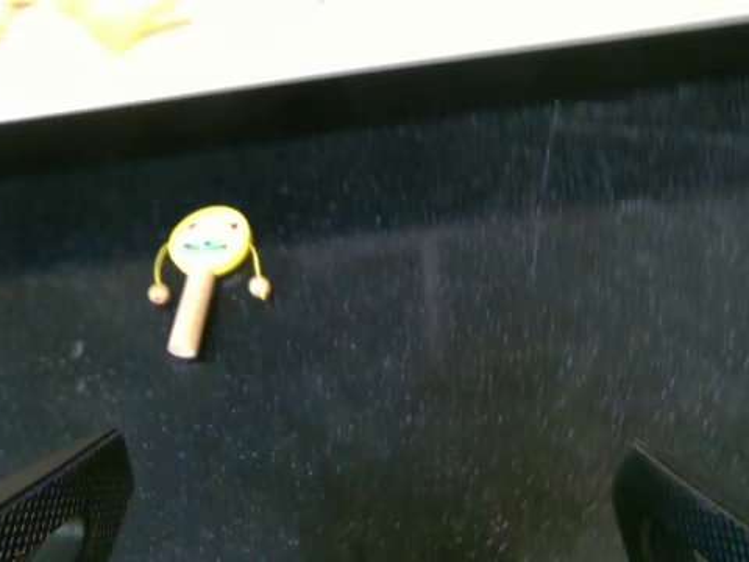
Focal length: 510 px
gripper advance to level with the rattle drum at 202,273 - 19.3 centimeters
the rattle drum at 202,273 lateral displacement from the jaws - left 10.4 centimeters
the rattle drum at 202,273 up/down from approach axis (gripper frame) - down 6.2 centimeters
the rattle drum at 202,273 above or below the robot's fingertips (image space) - above
